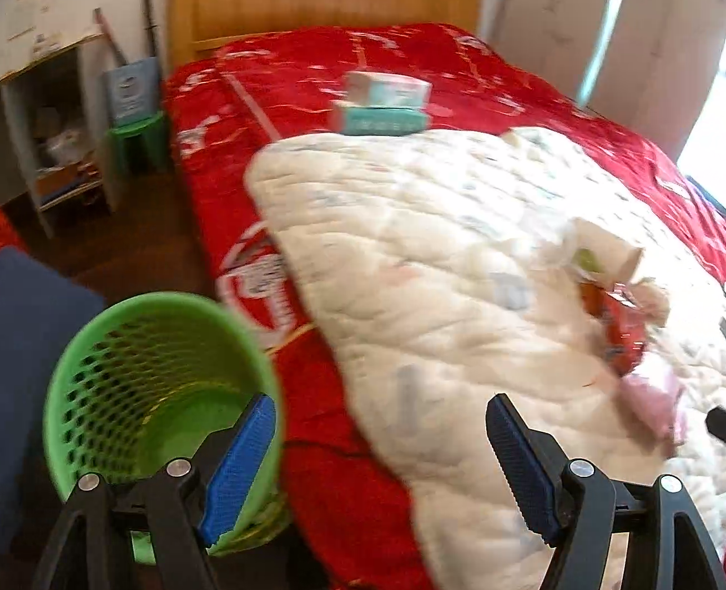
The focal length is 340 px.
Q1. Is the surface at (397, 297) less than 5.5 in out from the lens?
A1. no

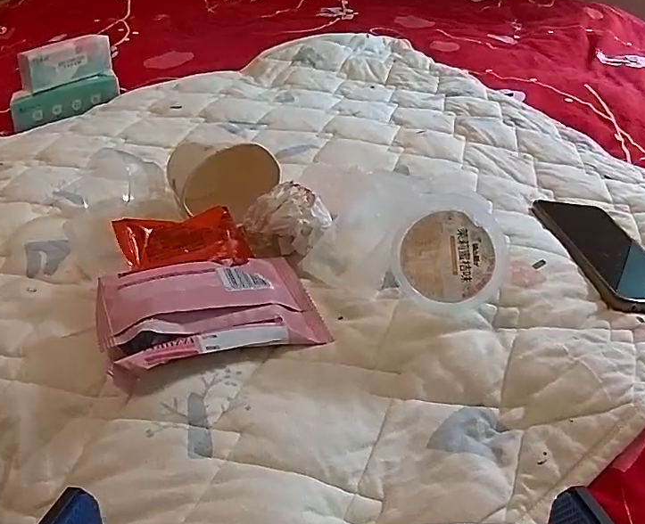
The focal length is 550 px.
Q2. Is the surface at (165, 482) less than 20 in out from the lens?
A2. yes

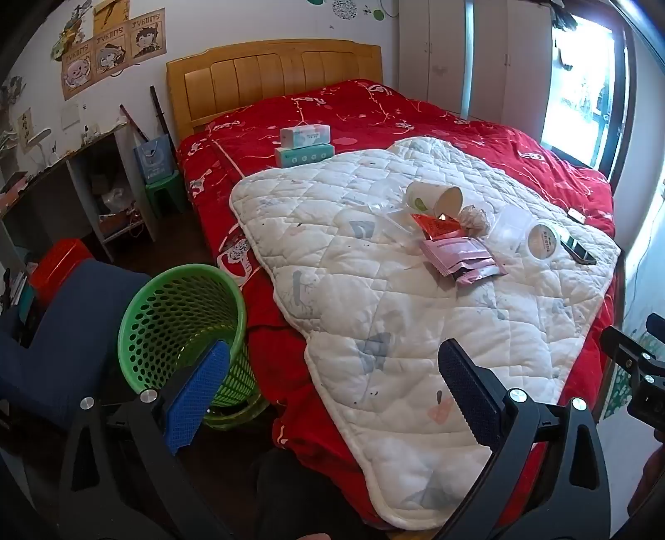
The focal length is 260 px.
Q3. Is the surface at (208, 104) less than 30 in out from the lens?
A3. no

